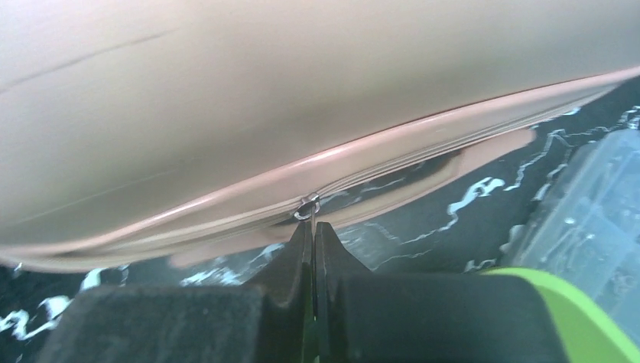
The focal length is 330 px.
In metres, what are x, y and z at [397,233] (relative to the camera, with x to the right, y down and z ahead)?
(0.061, 0.042, 0.262)

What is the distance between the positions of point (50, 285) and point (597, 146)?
0.425m

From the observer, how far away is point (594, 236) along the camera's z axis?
237 millimetres

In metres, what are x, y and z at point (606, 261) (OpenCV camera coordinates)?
(0.211, 0.059, 0.241)

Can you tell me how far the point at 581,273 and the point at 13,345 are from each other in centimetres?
42.0

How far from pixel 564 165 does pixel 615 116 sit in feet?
0.215

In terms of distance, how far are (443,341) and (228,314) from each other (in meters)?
0.020

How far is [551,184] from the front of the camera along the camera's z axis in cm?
27.2

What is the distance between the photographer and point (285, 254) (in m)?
0.101

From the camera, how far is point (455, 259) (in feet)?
0.859

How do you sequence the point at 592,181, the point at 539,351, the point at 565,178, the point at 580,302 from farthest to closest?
the point at 565,178
the point at 592,181
the point at 580,302
the point at 539,351

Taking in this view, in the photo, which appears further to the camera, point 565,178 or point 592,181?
point 565,178

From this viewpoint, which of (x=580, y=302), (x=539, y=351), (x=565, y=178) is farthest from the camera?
(x=565, y=178)

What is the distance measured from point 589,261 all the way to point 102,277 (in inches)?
14.25

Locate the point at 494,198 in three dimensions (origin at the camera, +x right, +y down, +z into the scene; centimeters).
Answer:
(14.2, 1.4, 26.9)

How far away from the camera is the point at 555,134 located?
27.8 centimetres

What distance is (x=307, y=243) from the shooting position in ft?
0.367

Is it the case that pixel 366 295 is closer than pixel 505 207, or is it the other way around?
pixel 366 295

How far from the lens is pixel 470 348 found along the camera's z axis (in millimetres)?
30

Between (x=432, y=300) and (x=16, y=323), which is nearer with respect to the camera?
(x=432, y=300)

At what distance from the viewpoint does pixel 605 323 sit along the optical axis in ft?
0.602

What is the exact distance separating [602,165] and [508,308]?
0.284 meters

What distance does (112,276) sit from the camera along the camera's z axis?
24.8 centimetres
